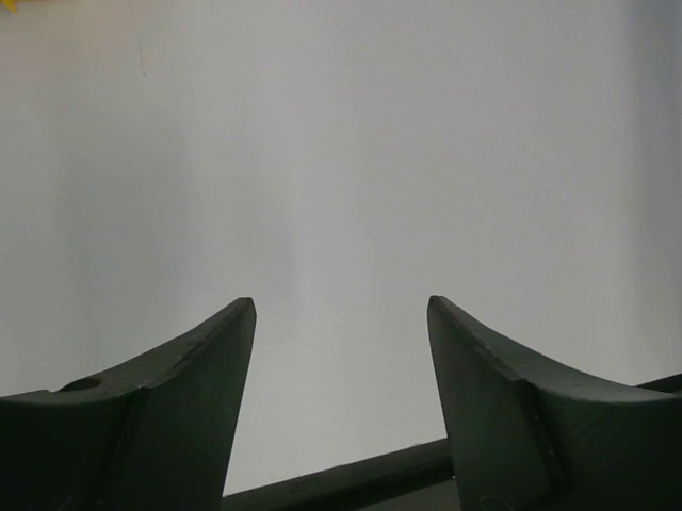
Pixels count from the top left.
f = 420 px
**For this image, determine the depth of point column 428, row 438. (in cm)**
34.9 cm

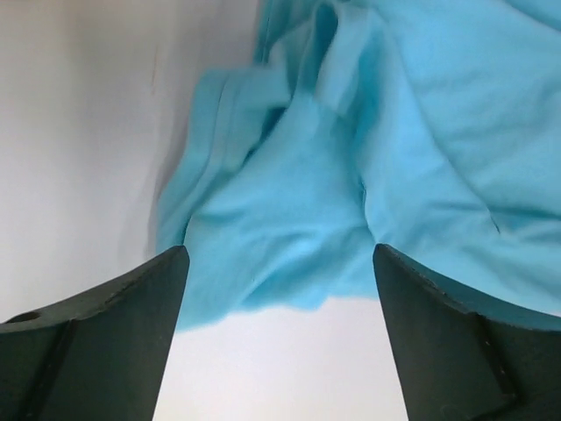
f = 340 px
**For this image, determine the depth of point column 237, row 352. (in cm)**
26.7 cm

